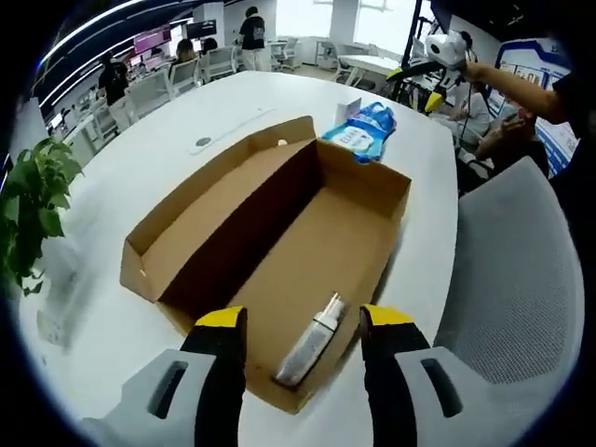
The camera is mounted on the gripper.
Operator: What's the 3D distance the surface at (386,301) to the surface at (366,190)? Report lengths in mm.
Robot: Approximately 163 mm.
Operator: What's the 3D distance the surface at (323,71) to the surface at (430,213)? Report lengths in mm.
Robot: Approximately 4793 mm.
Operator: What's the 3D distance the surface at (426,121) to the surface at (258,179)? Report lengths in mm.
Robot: Approximately 719 mm.
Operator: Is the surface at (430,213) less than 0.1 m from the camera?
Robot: no
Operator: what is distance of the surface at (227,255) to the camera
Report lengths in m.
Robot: 0.206 m, roughly.
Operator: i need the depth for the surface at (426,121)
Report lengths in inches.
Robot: Its depth is about 23.0 in.
